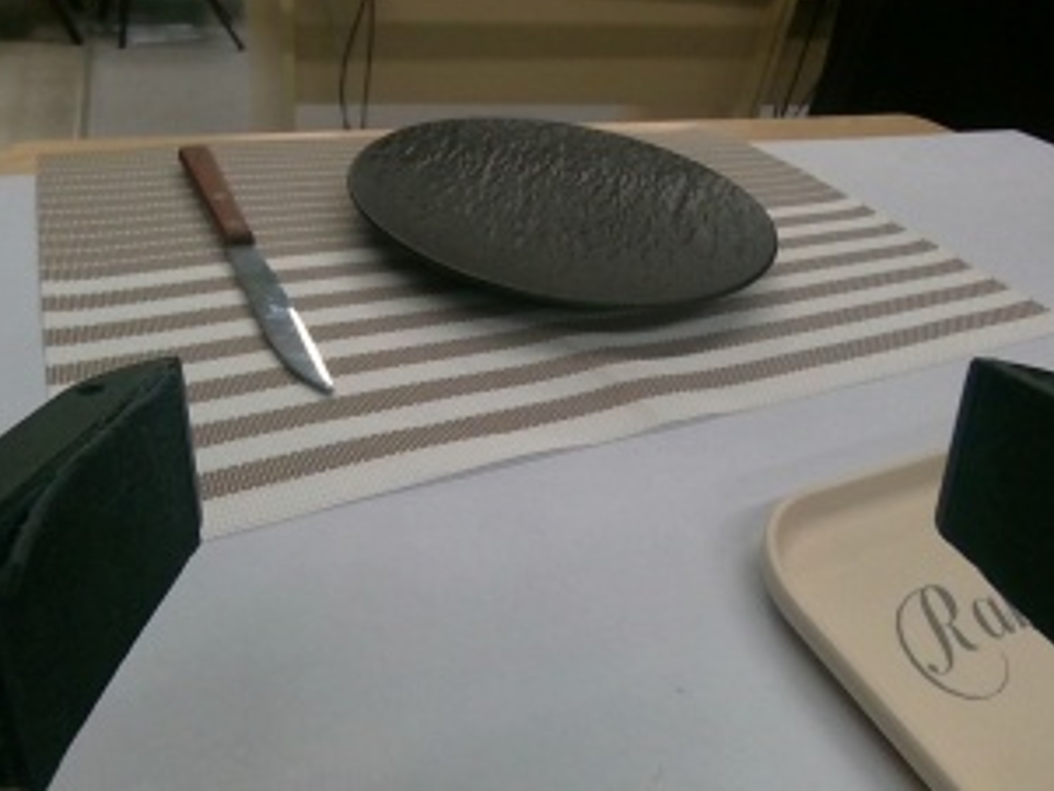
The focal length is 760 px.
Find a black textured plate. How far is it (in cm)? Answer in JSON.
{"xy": [558, 204], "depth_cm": 39.5}
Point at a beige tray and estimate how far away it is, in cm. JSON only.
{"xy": [866, 565], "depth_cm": 22.5}
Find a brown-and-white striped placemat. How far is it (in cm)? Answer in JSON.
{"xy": [534, 372], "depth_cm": 28.8}
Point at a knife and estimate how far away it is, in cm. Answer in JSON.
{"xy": [253, 264], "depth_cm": 31.9}
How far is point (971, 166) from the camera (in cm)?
57.1
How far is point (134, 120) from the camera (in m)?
2.144
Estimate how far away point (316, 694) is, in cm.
17.6
